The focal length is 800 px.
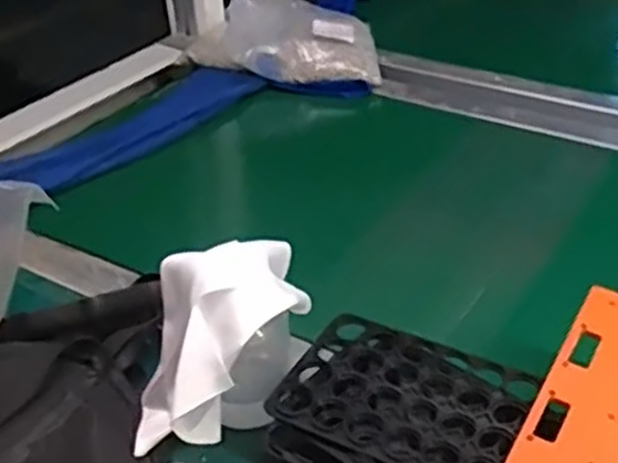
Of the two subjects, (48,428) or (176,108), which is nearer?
(48,428)

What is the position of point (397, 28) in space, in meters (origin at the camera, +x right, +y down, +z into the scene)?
(0.158, -0.363, 1.432)

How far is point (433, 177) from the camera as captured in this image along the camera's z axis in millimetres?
778

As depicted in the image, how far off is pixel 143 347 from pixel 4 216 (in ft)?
0.43

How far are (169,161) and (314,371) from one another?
0.43 meters

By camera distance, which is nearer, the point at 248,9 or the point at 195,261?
the point at 195,261

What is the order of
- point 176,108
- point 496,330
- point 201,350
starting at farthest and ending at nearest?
point 176,108 > point 496,330 > point 201,350

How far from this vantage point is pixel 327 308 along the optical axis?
59.0 cm

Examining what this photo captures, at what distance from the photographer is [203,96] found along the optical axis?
941 mm

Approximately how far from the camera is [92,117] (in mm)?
965

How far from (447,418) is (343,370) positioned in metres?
0.07

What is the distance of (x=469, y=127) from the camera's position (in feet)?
2.81

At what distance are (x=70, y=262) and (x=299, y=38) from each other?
44.8 centimetres

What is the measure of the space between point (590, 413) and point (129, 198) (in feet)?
1.87

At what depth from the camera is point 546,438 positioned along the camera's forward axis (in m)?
0.43

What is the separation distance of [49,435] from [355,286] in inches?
9.60

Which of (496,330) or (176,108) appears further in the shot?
(176,108)

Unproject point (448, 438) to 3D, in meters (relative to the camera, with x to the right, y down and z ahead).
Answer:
(0.080, 0.118, 0.454)

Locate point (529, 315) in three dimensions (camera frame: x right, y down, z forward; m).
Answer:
(0.169, 0.064, 0.608)

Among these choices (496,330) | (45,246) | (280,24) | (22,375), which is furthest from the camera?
(280,24)

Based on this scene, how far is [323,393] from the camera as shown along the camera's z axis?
1.584 ft

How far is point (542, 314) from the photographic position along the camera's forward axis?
0.61 m

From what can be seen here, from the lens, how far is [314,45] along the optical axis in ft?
3.19
